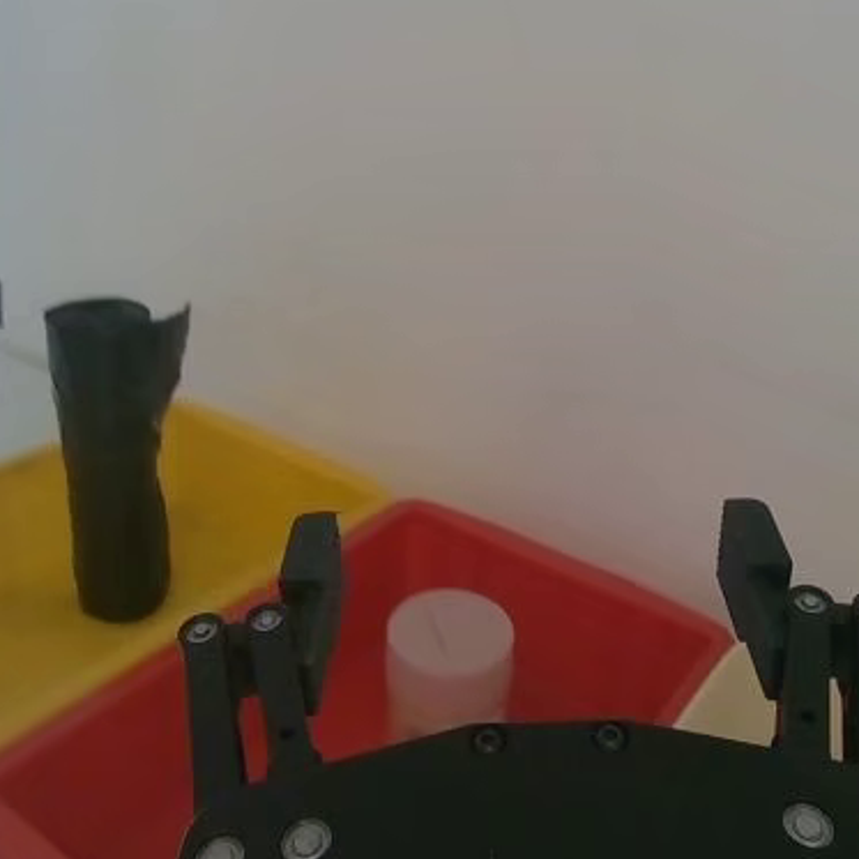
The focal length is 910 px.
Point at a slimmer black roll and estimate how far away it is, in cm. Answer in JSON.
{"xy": [111, 358], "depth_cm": 40.8}
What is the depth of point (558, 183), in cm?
45.1
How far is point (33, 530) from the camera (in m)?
0.481
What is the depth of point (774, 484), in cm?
42.7
